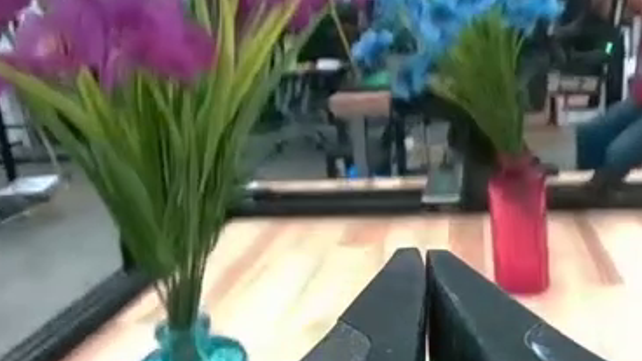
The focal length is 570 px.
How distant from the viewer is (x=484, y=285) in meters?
0.086

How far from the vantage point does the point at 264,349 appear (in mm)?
483

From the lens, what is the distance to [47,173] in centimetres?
452.1

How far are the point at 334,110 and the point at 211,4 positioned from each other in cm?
187.0

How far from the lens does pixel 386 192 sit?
830 mm

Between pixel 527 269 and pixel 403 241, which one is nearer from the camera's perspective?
pixel 527 269

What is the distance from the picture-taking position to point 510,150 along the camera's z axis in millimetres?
514

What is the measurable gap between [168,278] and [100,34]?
140 millimetres

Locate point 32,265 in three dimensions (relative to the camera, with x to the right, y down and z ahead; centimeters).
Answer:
(-147.9, 44.1, 303.9)

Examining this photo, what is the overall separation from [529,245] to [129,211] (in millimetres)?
373

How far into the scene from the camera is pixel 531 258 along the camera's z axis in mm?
507

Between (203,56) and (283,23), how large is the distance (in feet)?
0.186

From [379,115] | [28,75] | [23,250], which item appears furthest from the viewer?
[23,250]

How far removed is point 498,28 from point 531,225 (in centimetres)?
18.0

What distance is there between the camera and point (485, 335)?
0.069m

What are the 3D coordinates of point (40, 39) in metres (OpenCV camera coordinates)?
(-0.083, -0.042, 0.175)

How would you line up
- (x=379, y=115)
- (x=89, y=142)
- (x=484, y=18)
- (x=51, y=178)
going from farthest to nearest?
(x=51, y=178) > (x=379, y=115) > (x=484, y=18) > (x=89, y=142)

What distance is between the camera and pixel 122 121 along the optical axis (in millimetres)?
221

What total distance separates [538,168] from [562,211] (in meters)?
0.253

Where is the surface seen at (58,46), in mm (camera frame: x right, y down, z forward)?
(-77, -40, 173)

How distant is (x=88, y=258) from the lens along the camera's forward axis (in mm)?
3036

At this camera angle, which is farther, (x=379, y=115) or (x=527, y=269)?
(x=379, y=115)

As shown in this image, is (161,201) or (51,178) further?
(51,178)
